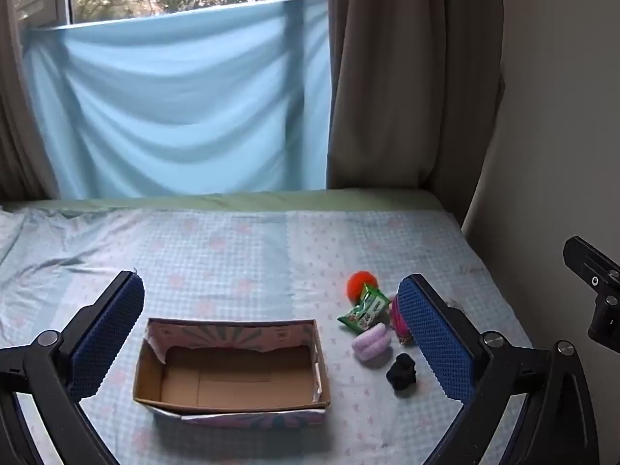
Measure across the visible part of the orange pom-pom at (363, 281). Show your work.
Actual span ≈ 7.8 cm
Endpoints: (345, 296), (373, 274)
Span in pixels = √((373 - 345)² + (296 - 274)²) = 36 px
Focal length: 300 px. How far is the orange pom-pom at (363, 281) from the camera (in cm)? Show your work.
Distance = focal length × actual span / span in pixels = 300 × 7.8 / 36 = 65.0 cm
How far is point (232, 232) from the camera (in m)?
0.848
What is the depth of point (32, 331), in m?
0.524
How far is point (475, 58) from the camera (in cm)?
72.2
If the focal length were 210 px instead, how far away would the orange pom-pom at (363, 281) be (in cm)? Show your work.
Distance = focal length × actual span / span in pixels = 210 × 7.8 / 36 = 45.5 cm
